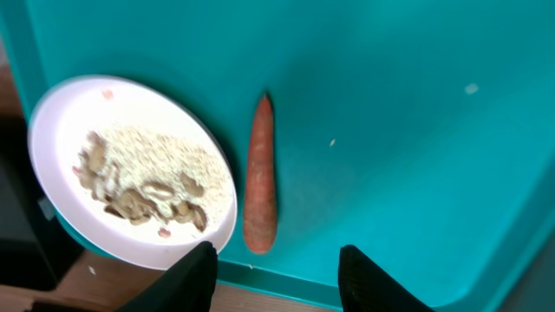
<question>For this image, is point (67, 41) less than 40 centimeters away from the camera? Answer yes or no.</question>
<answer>yes</answer>
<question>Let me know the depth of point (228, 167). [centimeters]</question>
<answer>about 21.3 centimeters</answer>
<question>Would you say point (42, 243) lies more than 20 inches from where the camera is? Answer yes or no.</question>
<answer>no</answer>
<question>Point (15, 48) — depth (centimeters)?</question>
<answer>about 21.3 centimeters</answer>
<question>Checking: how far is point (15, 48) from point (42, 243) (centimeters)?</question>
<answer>about 17.8 centimeters</answer>
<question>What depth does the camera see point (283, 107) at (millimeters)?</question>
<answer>about 204 millimeters</answer>
